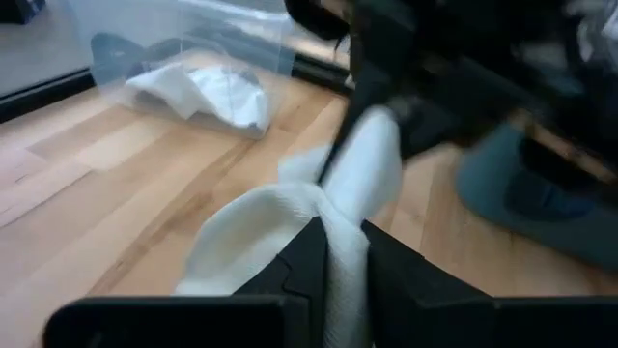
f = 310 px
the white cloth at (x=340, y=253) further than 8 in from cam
No

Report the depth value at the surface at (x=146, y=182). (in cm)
Looking through the camera, the surface at (x=146, y=182) is about 30.7 cm away.

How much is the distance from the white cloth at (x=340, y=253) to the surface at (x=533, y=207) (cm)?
The real-world distance between the white cloth at (x=340, y=253) and the surface at (x=533, y=207) is approximately 27.8 cm.

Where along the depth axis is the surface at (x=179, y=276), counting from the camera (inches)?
In camera coordinates, the surface at (x=179, y=276) has a depth of 9.6 in.

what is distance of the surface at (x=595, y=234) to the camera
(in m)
The z-distance from the camera to the surface at (x=595, y=234) is 0.296 m.

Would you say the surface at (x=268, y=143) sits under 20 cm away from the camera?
No

